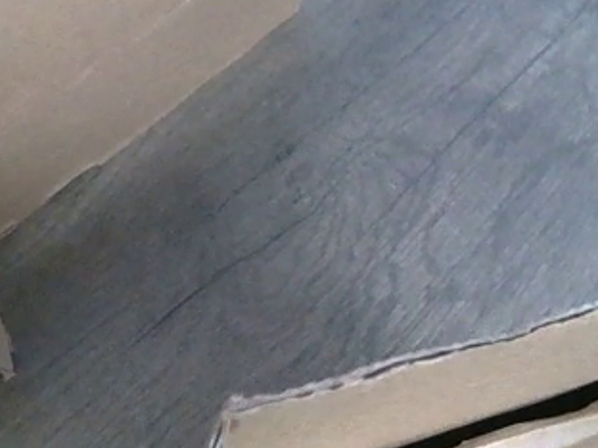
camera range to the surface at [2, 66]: 19 cm
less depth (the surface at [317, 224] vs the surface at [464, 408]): the surface at [464, 408]
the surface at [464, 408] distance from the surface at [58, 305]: 15 cm
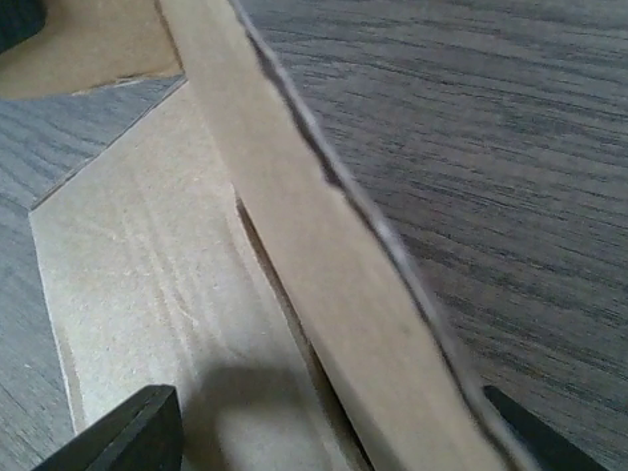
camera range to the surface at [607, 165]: 17 cm
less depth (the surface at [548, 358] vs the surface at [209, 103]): the surface at [209, 103]
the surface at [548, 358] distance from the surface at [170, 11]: 15 cm
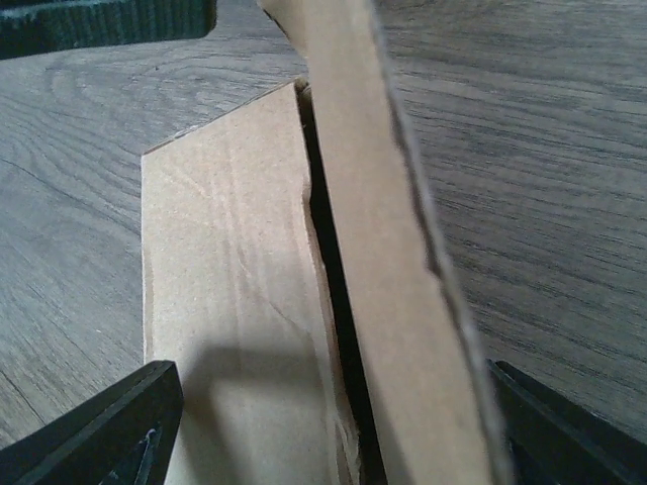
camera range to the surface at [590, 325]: 15 cm
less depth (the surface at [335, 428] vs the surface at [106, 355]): the surface at [335, 428]
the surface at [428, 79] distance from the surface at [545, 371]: 15 cm
